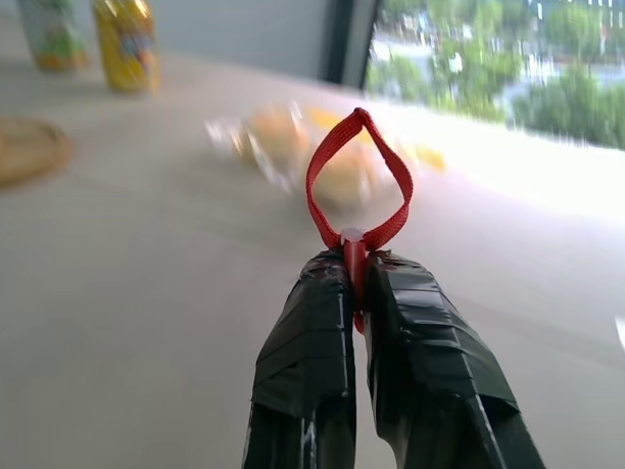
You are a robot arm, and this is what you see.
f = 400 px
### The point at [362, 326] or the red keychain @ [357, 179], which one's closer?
The point at [362, 326]

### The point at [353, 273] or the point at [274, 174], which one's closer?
The point at [353, 273]

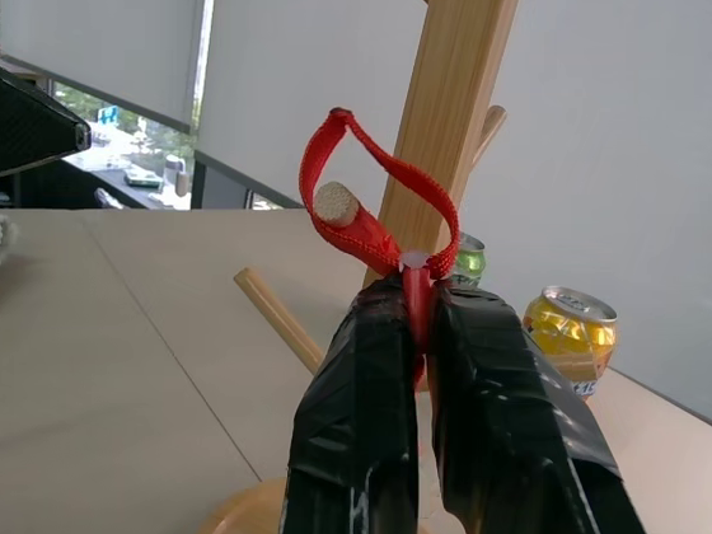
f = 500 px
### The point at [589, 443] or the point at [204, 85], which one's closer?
The point at [589, 443]

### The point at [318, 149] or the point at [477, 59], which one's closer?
The point at [318, 149]

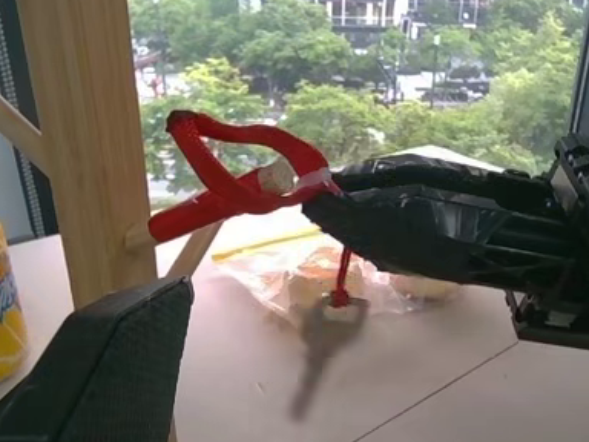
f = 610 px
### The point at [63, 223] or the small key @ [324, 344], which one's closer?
The point at [63, 223]

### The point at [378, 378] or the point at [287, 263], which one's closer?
The point at [378, 378]

